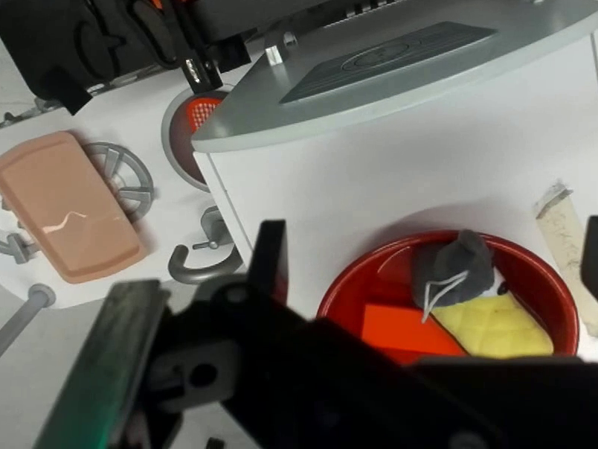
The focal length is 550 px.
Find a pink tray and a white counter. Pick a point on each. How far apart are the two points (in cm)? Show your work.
Pink tray: at (66, 203), depth ≈ 78.6 cm
White counter: at (132, 118), depth ≈ 75.8 cm
Gap in the image plane ≈ 16.0 cm
Depth gap = 78.6 - 75.8 = 2.8 cm
Distance = √(gap in the image plane² + depth gap²) = √(16.0² + 2.8²) = 16.2 cm
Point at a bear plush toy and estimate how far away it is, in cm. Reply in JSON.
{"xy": [459, 266], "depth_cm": 28.6}
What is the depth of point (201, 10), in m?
0.439
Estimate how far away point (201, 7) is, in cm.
43.8
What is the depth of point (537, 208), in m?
0.353
